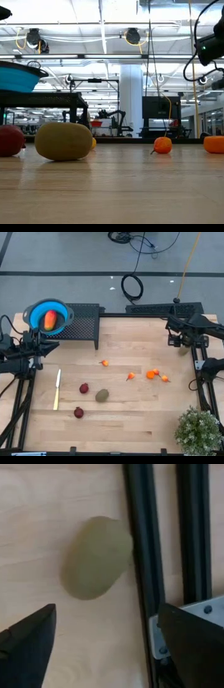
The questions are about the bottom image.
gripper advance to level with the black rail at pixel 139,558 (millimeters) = 102
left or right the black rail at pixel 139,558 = right
